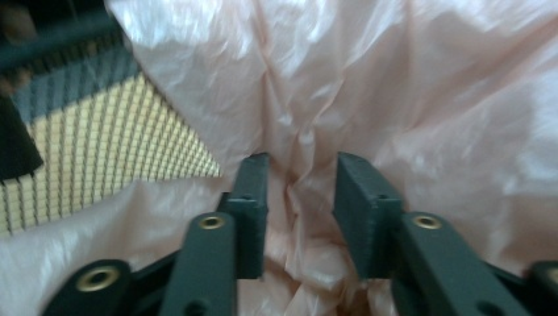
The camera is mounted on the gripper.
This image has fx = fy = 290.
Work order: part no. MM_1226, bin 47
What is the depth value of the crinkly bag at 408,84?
approx. 8.9 centimetres

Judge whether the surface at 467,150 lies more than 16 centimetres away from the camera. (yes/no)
no

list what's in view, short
black gripper jaws, crinkled pale pink plastic, yellowish woven-textured surface, dark blurry shapes at left

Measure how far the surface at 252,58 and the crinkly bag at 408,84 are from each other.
approx. 5.0 centimetres

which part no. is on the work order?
MM_1226

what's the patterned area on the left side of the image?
a yellowish surface with a woven, grid-like texture

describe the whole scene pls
A black two-jaw gripper is over a crinkled, pale pink plastic sheet or bag that fills most of the view. A yellowish surface with a grid-like texture shows at the left, with some dark, blurry shapes near it. The jaws are apart, with bunched-up plastic between them.

